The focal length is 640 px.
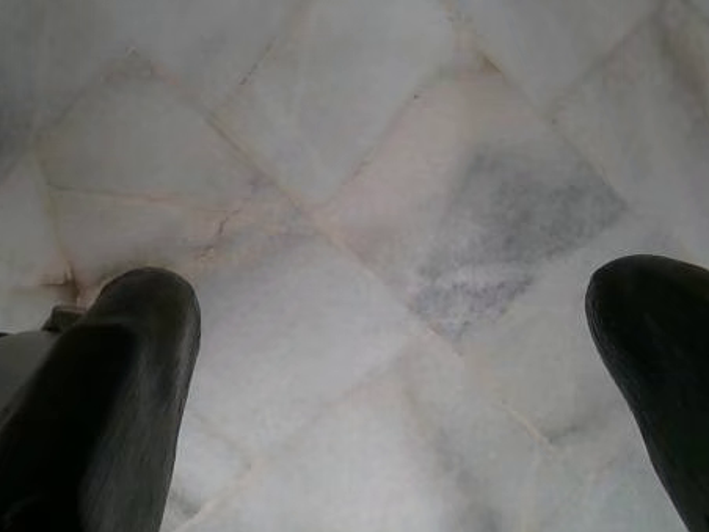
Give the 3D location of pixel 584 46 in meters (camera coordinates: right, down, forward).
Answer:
(0.236, -0.228, 0.669)

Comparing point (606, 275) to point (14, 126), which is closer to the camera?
point (606, 275)

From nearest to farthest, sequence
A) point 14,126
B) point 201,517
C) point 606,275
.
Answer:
1. point 606,275
2. point 14,126
3. point 201,517

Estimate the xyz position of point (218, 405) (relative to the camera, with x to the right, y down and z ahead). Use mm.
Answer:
(-136, 139, 623)

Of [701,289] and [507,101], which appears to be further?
[507,101]

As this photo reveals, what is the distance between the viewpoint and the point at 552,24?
659 millimetres

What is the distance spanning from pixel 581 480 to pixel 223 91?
1.807 feet

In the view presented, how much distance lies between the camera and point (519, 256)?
2.203 ft

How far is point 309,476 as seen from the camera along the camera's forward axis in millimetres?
645

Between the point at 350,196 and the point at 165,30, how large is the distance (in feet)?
0.784

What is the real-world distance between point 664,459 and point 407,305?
56.4 cm

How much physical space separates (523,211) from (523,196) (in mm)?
15

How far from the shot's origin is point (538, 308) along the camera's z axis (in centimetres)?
67.8

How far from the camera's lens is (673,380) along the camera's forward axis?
0.084 m

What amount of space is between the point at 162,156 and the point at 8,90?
152 millimetres

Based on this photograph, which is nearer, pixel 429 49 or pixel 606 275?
pixel 606 275

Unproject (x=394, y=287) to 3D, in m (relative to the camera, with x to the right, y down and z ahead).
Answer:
(0.039, 0.022, 0.649)

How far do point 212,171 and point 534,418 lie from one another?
42.0cm

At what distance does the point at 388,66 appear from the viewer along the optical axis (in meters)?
0.629

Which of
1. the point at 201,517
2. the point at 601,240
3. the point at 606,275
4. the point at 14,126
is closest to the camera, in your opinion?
the point at 606,275

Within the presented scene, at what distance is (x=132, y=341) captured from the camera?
7.1 cm

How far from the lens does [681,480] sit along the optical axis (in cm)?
8.6

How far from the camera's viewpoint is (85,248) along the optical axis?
23.17 inches
